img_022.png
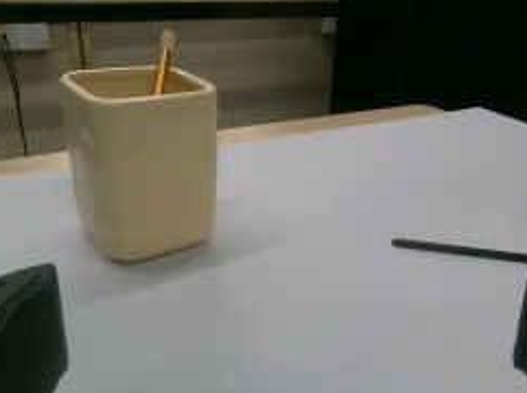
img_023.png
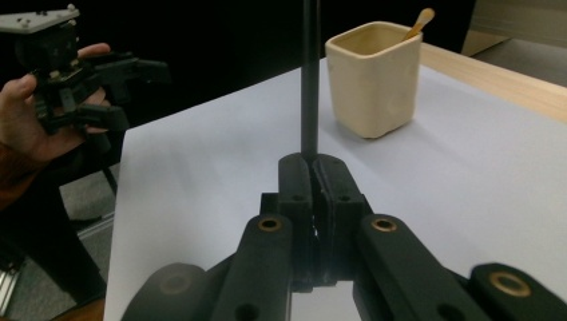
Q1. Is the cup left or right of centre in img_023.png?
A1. right

